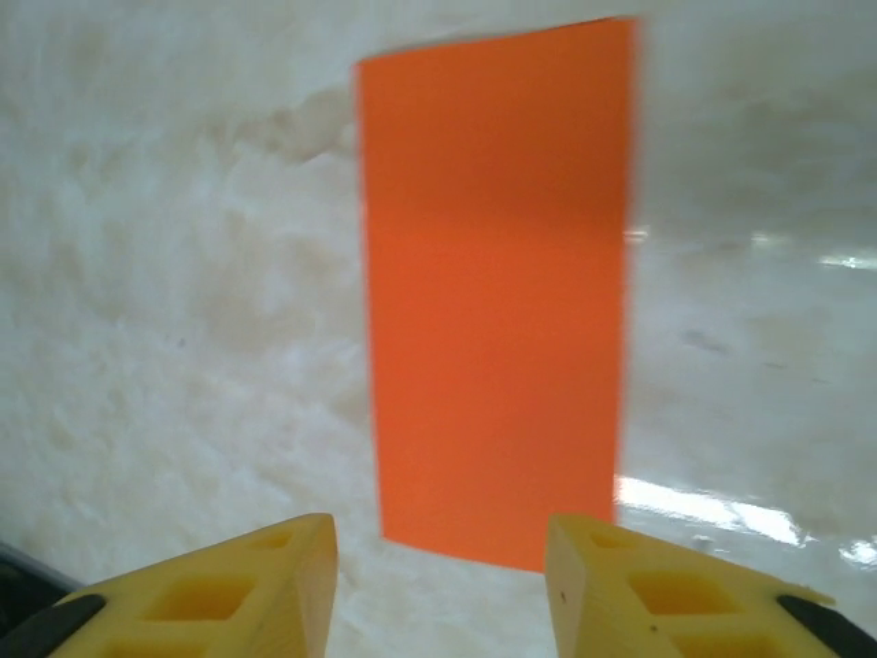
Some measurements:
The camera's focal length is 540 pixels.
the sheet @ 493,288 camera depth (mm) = 194
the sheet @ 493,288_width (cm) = 9.7
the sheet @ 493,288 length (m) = 0.192
